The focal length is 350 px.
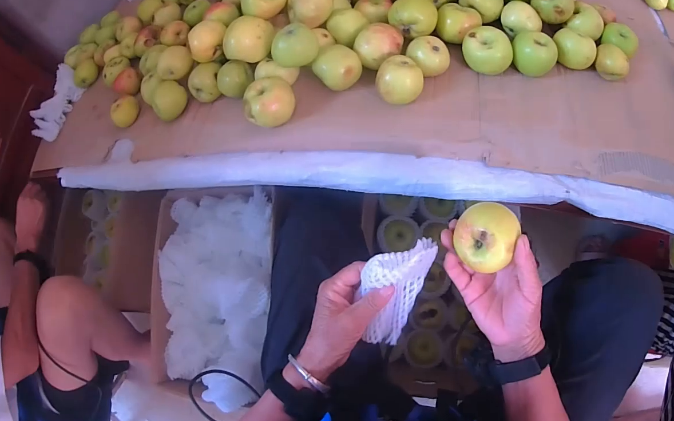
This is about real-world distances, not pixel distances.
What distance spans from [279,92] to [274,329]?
11.99 inches

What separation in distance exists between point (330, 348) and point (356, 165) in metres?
0.216

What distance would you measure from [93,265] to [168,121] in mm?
563

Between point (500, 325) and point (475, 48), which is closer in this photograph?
point (500, 325)

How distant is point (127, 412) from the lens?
2.648 feet

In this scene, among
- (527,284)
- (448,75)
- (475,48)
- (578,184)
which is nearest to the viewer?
(527,284)

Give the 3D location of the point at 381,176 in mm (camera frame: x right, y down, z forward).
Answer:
(52, -41, 416)

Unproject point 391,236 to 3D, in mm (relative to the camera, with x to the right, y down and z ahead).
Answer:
(107, 51, 690)

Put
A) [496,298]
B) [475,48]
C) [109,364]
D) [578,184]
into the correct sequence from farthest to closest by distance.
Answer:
[109,364], [475,48], [578,184], [496,298]

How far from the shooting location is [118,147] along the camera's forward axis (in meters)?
0.535

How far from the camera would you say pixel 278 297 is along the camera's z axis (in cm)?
47.1

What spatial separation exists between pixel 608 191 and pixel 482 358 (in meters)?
0.265

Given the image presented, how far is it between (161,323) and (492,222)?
622 mm

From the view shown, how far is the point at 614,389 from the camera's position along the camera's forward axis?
244 mm

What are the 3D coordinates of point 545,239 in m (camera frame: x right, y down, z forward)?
(0.481, 0.054, 0.713)

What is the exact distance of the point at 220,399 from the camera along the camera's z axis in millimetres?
497

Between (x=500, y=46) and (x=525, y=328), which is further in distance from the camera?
(x=500, y=46)

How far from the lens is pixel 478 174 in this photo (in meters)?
0.386

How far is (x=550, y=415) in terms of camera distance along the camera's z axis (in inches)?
10.11

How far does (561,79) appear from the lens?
40.3 centimetres

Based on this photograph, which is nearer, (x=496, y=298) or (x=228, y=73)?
(x=496, y=298)

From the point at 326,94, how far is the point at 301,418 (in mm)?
393

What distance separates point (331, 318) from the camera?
1.059 feet
